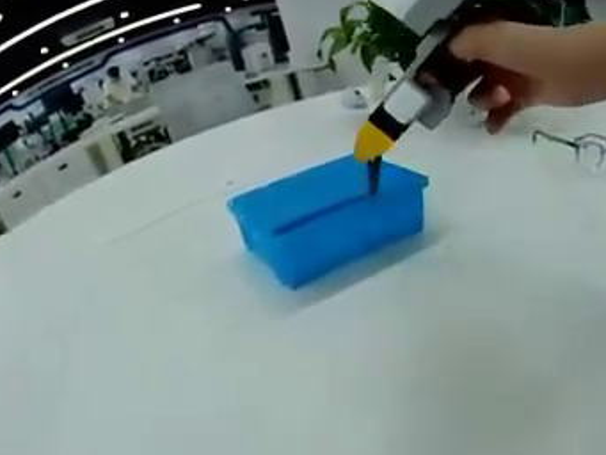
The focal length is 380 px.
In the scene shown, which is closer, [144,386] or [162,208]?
[144,386]

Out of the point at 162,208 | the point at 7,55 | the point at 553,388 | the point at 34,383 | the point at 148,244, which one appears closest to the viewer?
the point at 553,388

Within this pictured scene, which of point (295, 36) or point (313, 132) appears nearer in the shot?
point (313, 132)

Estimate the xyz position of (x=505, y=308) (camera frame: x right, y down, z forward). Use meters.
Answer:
(0.154, 0.051, 0.249)

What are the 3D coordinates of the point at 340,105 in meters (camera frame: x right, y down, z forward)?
(0.107, -0.343, 1.006)

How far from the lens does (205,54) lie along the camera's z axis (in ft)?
13.45

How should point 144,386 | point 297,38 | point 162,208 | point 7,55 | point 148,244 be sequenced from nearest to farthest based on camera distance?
point 144,386
point 148,244
point 162,208
point 297,38
point 7,55

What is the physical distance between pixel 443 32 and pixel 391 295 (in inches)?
7.76

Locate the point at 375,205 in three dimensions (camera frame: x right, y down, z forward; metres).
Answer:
(0.063, -0.021, 0.321)

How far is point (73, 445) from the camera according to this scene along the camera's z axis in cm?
20.0

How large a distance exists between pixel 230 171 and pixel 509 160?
45.6 cm

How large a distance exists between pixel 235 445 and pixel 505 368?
0.582 feet

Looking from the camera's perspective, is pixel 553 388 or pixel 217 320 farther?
pixel 217 320

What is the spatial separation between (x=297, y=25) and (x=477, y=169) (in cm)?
323.3

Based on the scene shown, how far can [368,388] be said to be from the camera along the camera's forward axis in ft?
0.69

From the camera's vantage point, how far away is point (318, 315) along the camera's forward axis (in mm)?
279

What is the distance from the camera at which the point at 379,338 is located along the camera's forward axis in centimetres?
24.6

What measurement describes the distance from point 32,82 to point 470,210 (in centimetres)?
554.1

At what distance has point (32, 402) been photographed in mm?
244

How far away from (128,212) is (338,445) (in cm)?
55.8

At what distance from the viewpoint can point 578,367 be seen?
18.8cm

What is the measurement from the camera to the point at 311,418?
199mm

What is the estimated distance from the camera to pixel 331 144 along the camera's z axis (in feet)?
2.19
